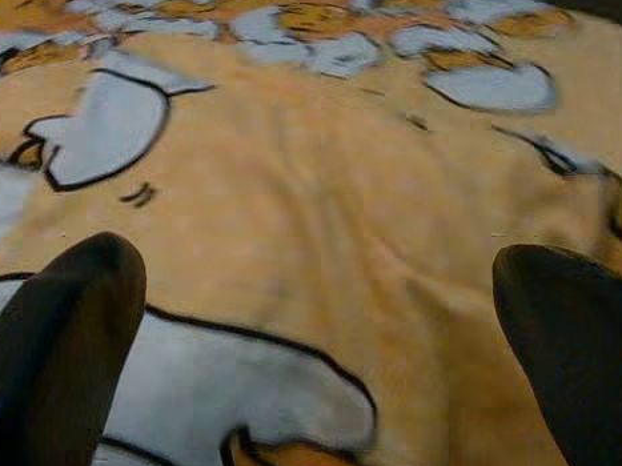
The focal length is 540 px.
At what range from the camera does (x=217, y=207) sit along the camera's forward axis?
325mm

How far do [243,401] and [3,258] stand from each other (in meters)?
0.164

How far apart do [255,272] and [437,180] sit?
0.129 metres

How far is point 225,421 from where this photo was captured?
0.906ft

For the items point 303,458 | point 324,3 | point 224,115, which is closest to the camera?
point 303,458

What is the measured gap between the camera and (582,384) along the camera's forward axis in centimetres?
8.2

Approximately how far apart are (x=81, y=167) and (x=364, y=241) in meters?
0.192

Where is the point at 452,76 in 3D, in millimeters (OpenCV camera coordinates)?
(138, -153, 532)

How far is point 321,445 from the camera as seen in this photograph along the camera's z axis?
11.40 inches

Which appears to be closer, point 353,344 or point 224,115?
point 353,344

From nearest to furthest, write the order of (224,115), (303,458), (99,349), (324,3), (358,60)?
(99,349) → (303,458) → (224,115) → (358,60) → (324,3)

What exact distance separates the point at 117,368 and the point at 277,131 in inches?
11.10

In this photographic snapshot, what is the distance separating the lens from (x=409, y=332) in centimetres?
30.5

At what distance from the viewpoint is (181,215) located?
325 millimetres

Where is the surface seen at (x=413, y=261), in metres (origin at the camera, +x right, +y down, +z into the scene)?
(0.059, 0.017, 0.319)

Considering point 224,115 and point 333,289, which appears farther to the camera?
point 224,115

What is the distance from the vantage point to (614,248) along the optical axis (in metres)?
0.346

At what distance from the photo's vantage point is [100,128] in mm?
368

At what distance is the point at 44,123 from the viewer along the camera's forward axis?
1.324 ft

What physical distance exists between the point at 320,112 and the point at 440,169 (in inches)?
3.50

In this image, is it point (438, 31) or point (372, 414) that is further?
point (438, 31)

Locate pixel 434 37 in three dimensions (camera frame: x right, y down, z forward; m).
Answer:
(0.145, -0.228, 0.632)

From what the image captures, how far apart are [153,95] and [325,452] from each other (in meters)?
0.270
